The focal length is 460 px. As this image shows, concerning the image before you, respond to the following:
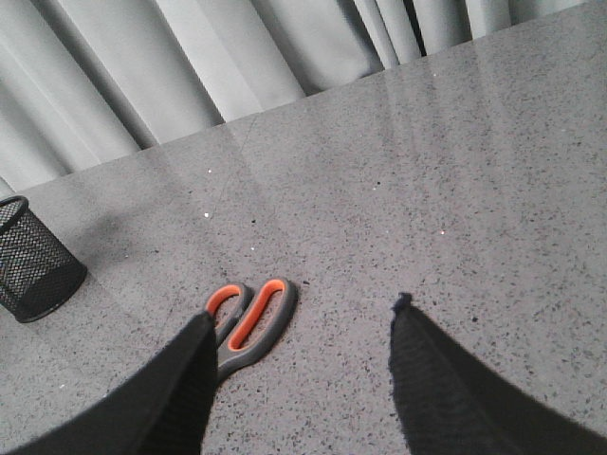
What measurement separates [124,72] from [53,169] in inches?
10.02

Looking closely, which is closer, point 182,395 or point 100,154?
point 182,395

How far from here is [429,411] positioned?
0.087 meters

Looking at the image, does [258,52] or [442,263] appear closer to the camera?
[442,263]

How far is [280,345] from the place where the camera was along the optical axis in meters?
0.313

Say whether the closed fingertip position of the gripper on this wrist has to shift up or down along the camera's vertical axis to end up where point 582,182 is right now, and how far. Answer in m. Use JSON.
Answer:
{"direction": "up", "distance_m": 0.056}

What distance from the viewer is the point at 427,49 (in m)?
0.623

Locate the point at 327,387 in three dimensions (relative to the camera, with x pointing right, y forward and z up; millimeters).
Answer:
(12, 273, -99)

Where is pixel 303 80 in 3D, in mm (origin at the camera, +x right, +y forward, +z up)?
(-5, 681, 202)

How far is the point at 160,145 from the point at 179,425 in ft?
2.274

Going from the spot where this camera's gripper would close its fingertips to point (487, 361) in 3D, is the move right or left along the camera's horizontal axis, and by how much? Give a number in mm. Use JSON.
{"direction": "right", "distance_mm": 95}

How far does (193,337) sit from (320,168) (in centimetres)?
39.3

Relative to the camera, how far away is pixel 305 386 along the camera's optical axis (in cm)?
28.0

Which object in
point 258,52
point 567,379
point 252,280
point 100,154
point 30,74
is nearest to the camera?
point 567,379

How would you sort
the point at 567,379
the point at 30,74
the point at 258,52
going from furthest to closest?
the point at 30,74
the point at 258,52
the point at 567,379

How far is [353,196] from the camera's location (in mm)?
416

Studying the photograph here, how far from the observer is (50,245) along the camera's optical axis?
0.468 meters

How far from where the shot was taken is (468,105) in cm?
46.1

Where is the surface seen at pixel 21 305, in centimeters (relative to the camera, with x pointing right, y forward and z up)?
(-27.8, 45.6, -8.6)

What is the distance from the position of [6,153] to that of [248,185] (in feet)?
1.676

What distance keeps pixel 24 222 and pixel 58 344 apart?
12.2 cm

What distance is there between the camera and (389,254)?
0.341 metres

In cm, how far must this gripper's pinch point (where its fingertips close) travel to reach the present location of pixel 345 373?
17.1

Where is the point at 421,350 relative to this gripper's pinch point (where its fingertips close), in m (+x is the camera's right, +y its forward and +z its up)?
(0.021, -0.027, 0.006)

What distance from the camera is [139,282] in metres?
0.442

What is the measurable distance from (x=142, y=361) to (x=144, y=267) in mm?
127
